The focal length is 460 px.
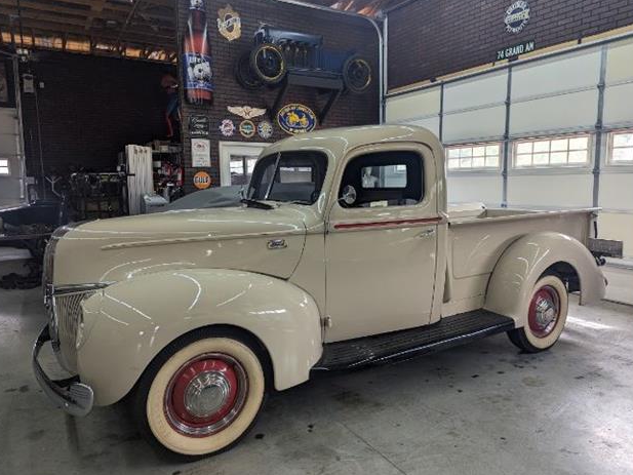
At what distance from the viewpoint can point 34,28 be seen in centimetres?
954

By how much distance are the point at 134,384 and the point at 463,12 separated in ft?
22.8

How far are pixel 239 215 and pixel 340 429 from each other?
134 centimetres

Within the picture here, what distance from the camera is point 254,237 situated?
2505mm

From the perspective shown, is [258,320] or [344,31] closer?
[258,320]

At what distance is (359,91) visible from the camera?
8049 millimetres

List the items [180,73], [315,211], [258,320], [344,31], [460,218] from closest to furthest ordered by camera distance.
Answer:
[258,320]
[315,211]
[460,218]
[180,73]
[344,31]

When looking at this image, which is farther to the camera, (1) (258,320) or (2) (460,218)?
(2) (460,218)

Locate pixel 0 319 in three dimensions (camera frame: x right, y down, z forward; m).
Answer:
(-3.17, 0.83, 4.57)

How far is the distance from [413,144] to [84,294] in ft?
6.88

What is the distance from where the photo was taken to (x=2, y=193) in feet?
35.0

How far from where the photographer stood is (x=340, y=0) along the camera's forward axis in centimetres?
780

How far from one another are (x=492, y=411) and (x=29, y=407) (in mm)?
2810

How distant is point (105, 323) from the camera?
204 cm

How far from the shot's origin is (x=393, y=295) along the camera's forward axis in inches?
115

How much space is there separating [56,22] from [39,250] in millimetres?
5517

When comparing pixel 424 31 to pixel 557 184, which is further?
pixel 424 31

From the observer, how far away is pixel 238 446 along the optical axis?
2.36 meters

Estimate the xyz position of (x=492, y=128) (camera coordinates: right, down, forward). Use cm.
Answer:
(251, -154, 651)

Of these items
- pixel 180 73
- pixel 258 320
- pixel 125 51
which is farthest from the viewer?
pixel 125 51

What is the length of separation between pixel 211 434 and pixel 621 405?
243 cm

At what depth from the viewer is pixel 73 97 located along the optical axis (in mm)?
11226

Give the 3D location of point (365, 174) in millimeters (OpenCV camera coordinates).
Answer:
(320, -406, 2972)
